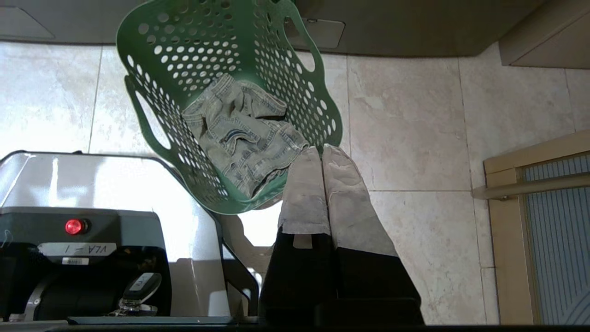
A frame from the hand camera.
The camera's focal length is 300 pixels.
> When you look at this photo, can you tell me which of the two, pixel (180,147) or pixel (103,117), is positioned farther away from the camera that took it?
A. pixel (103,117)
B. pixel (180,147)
A
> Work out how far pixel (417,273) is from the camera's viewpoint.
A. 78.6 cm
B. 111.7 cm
A
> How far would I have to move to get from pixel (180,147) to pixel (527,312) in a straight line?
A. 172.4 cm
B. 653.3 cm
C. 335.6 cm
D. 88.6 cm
D
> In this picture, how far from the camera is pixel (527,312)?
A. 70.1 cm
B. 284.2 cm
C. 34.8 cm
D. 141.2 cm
A
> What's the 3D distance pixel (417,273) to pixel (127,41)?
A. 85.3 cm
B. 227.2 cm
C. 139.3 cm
A
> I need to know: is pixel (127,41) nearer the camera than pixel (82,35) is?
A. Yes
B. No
A
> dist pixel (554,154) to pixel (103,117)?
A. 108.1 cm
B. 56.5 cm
A
